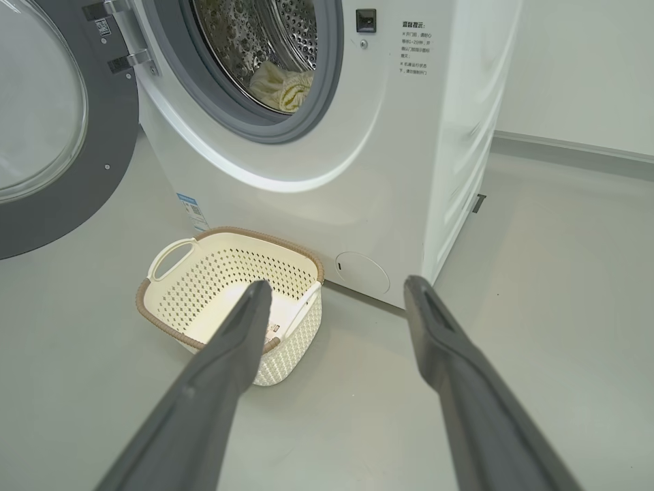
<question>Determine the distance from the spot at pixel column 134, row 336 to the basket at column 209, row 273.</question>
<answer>18.7 centimetres</answer>
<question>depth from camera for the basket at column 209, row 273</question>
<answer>68.0 centimetres</answer>
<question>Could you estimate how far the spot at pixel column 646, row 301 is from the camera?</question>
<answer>58.5 centimetres</answer>
